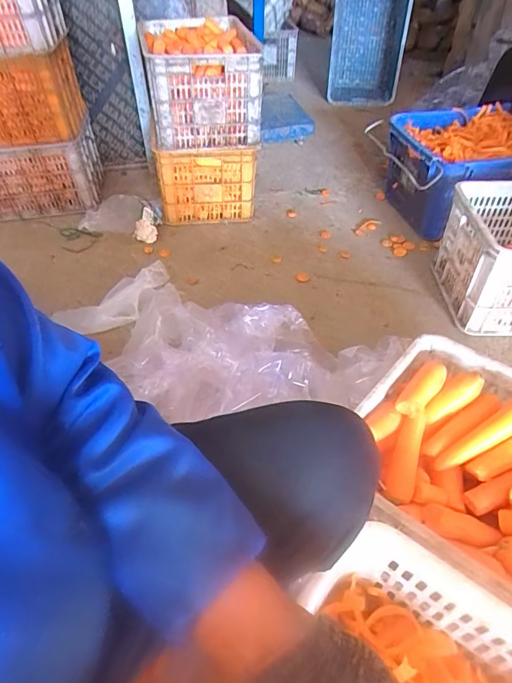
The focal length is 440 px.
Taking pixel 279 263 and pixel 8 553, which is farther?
pixel 279 263

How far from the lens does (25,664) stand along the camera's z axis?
0.225 m

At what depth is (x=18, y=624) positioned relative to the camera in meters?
0.214

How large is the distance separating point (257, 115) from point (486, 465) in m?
1.275

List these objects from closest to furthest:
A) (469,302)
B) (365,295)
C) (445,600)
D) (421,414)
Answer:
1. (445,600)
2. (421,414)
3. (469,302)
4. (365,295)

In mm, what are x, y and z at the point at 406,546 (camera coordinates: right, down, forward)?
(173, 236, 504)

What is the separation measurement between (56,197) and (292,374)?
4.502 ft

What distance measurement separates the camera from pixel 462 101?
1.948m

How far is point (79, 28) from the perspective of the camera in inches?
72.27

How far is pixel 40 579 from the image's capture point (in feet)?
0.752

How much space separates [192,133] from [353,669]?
59.68 inches

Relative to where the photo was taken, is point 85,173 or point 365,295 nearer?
point 365,295

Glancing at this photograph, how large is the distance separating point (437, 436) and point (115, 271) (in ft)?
3.793

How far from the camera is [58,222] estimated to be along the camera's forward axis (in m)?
1.719

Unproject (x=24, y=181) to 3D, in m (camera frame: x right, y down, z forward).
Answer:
(-0.857, -0.593, 1.621)

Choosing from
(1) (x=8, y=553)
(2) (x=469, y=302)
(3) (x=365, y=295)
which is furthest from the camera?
(3) (x=365, y=295)

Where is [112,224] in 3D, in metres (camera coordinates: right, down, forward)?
(-0.550, -0.450, 1.677)

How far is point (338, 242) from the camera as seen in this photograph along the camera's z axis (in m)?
1.532

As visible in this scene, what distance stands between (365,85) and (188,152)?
1.461 meters

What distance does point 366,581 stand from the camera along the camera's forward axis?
598mm

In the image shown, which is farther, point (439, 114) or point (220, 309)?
point (439, 114)

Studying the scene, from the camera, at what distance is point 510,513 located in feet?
2.024

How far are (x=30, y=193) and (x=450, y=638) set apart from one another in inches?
71.22
